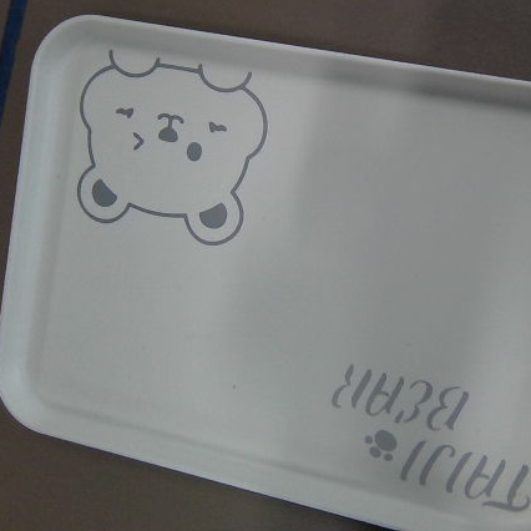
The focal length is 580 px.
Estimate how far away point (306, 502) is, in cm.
29.2
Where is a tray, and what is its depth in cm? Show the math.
Position in the image: (324, 281)
Opposite edges: (286, 498), (354, 56)
Size in the image = √((354 − 286)² + (498 − 56)²) = 447 px
True size ≈ 22.4 cm
Distance from the camera = focal length × true size / size in the image = 580 × 22.4 / 447 = 29.1 cm
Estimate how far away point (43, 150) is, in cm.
30.4
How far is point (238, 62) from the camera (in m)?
0.29
